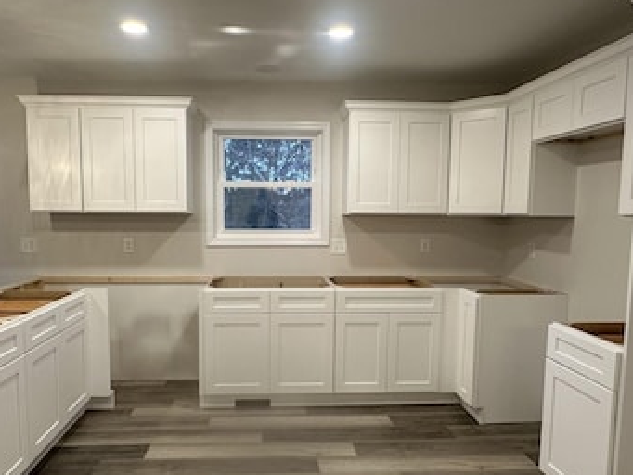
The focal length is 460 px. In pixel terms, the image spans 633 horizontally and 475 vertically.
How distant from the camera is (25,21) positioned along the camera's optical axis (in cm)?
255

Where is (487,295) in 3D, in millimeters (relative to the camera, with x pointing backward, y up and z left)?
(-3134, -402, -1118)

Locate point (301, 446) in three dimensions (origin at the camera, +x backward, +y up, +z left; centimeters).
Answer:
(-279, -130, 11)

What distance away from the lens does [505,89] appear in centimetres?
404

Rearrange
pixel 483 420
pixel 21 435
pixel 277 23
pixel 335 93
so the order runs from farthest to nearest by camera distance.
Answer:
pixel 335 93, pixel 483 420, pixel 277 23, pixel 21 435

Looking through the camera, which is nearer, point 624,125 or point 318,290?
point 624,125

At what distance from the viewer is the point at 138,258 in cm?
381

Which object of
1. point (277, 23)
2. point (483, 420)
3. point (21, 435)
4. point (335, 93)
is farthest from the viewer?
point (335, 93)

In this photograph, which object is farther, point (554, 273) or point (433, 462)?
point (554, 273)

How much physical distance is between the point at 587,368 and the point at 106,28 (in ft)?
10.2

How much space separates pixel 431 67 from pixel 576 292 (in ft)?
6.19

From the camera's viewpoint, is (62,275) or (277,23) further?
(62,275)

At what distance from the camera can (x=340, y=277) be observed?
3.99 meters

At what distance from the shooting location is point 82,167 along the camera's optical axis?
3429 mm

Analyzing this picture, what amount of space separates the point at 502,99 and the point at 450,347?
6.02ft

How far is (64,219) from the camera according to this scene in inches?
146

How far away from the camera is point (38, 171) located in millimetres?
3391

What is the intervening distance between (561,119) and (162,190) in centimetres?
275

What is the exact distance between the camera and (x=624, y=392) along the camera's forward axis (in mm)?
1951

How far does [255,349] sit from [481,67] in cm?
270

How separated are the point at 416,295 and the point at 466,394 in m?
0.75

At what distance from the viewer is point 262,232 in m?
4.00

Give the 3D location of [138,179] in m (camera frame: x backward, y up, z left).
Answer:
(-3.48, 0.44, 1.39)
